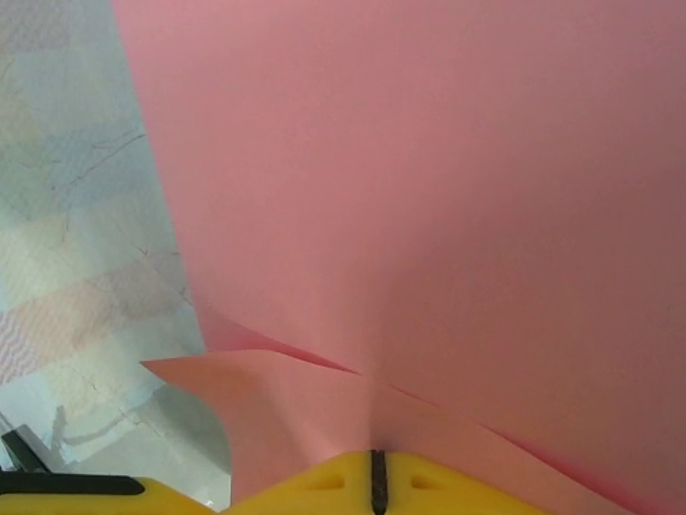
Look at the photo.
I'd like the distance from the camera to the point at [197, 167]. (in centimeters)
Its depth is about 9.8 centimeters.
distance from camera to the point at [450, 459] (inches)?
Roughly 3.1 inches from the viewpoint.
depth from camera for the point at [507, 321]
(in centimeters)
Approximately 6.3 centimeters.
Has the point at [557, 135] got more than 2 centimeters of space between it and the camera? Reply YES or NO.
YES
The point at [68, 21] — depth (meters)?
It's 0.114 meters away.
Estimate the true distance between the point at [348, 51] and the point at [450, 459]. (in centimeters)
5.6 centimeters
